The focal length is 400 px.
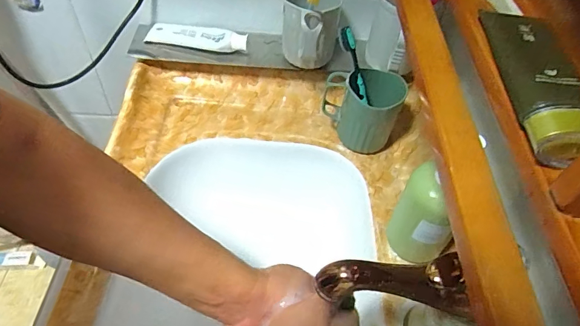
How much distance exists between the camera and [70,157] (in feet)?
0.971

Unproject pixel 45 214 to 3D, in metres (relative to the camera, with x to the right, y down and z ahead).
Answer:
(-0.184, 0.038, 0.303)

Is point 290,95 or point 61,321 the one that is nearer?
point 61,321

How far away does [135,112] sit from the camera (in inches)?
23.72

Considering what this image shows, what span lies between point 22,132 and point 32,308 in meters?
1.248

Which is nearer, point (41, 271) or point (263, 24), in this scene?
point (263, 24)

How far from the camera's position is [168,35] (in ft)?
2.260

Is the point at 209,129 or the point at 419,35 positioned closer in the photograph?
the point at 419,35

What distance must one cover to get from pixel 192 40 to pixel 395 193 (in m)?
0.409

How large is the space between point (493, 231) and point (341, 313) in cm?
18.3

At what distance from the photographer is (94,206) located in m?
0.311

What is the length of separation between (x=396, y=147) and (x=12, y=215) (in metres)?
0.498

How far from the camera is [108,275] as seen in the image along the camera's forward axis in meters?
0.471

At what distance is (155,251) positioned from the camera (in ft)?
1.084

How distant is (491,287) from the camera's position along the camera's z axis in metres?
0.204

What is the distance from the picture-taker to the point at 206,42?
666mm

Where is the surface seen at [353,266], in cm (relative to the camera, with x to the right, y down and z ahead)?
(5.2, 8.4, 32.9)

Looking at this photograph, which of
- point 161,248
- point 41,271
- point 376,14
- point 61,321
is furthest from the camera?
point 41,271

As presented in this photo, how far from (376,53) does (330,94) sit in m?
0.116

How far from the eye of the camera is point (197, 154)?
29.57 inches

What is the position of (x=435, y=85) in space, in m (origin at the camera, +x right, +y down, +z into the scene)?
(0.112, -0.060, 0.311)

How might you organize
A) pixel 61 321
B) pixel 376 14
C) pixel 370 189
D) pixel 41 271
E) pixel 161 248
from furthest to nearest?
pixel 41 271 > pixel 376 14 > pixel 370 189 > pixel 61 321 > pixel 161 248

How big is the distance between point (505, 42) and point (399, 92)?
0.207 metres
